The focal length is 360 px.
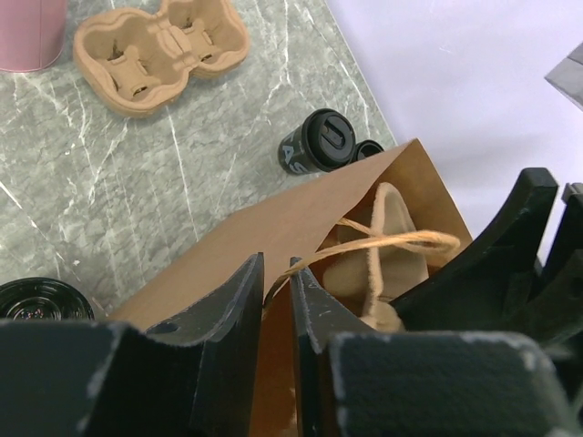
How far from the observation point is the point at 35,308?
1.050ft

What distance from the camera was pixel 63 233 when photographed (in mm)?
382

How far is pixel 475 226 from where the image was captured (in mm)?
776

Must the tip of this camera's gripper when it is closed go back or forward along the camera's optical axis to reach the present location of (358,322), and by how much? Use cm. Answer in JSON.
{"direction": "back", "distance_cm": 6.7}

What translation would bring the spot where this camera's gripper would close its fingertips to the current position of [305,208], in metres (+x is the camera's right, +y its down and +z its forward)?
(0.018, -0.027, 0.140)

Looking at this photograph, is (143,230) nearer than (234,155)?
Yes

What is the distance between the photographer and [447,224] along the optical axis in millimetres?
267

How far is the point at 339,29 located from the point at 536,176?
62.2 centimetres

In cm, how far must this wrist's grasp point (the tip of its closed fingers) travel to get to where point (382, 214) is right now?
9.6

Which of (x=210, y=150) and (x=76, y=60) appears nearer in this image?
(x=76, y=60)

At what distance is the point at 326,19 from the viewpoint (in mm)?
658

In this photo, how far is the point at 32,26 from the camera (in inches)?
12.35

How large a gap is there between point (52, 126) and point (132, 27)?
0.466ft

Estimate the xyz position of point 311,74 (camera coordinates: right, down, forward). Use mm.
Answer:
(38, -256, 620)

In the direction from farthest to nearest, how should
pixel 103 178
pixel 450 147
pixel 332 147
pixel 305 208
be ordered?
pixel 450 147
pixel 332 147
pixel 103 178
pixel 305 208

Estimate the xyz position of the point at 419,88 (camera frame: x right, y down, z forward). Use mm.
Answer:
(248, -254, 681)

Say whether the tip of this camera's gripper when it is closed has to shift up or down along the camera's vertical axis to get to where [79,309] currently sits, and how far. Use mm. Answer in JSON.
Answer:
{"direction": "down", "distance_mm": 60}

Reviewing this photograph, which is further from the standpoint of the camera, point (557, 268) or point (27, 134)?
point (27, 134)

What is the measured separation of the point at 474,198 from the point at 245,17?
559mm

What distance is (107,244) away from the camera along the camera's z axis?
15.95 inches

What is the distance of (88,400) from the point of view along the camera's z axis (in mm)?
30

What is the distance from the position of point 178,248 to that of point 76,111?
0.644ft

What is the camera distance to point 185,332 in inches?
2.81

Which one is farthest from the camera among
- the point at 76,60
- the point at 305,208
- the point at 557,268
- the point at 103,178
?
the point at 103,178

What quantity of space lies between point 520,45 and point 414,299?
539 mm

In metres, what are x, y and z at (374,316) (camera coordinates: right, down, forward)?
(0.042, 0.048, 0.179)

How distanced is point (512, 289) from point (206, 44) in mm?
468
